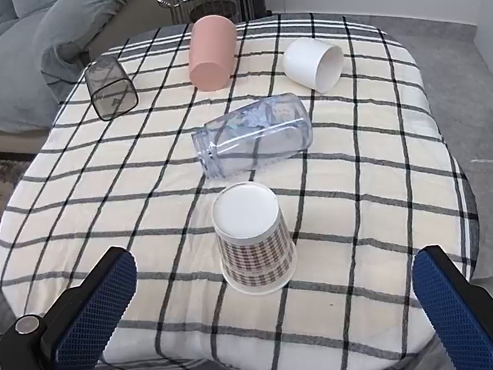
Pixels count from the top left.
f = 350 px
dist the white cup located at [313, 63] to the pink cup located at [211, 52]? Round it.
15 centimetres.

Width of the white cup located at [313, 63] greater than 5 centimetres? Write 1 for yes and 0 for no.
1

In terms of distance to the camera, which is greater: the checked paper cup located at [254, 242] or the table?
The table.

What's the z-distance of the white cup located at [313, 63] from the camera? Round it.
45 centimetres.

